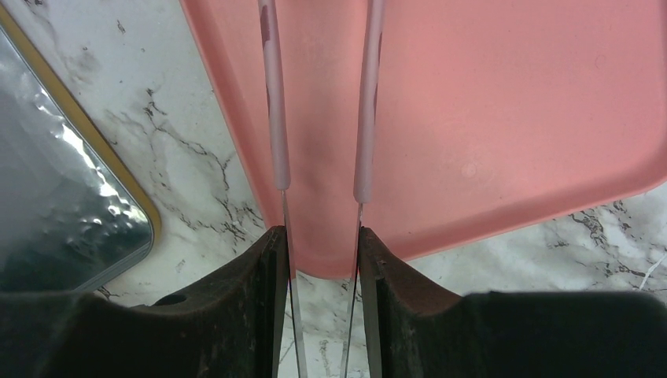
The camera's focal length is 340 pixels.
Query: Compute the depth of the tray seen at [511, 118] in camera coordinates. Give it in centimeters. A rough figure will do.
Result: 17
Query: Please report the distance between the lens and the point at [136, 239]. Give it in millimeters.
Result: 193
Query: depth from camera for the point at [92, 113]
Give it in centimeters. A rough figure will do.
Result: 18
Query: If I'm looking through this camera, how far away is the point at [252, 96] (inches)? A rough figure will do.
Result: 7
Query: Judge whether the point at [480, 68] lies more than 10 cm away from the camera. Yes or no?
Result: Yes
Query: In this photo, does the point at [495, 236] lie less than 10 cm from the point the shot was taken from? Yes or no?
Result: No
